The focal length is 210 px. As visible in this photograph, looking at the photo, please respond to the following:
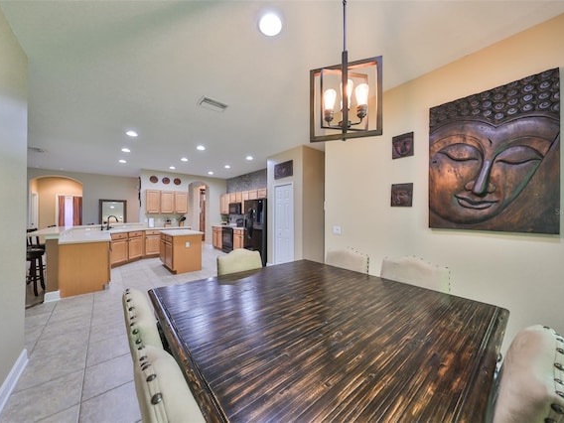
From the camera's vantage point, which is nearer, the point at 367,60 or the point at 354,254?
the point at 367,60

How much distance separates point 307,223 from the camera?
14.0 feet

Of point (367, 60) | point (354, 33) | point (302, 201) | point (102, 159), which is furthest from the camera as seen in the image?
point (102, 159)

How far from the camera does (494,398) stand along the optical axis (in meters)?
0.71

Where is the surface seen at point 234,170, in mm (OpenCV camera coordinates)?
(-1515, -1292, 6484)

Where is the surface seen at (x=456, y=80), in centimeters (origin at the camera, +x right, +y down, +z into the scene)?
(161, -122, 204)

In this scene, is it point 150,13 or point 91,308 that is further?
point 91,308

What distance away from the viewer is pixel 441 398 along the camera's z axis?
632mm

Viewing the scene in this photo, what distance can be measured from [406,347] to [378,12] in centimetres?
207

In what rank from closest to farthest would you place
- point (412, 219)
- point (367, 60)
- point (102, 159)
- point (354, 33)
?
point (367, 60) < point (354, 33) < point (412, 219) < point (102, 159)

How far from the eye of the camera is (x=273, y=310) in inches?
44.6

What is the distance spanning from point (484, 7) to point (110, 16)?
2645 mm

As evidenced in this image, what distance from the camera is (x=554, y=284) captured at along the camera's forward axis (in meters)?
1.59

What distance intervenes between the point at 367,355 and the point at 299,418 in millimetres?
380

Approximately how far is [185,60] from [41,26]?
101 centimetres

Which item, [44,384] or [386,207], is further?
[386,207]

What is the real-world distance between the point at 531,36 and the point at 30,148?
764cm

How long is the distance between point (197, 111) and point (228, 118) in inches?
17.4

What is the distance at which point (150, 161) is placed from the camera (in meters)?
5.31

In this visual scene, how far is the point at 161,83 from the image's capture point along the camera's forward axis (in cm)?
221

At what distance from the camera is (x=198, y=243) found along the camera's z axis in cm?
454

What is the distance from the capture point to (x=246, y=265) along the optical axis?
1.93 meters

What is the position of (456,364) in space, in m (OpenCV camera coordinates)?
(0.61, 0.55, 0.78)
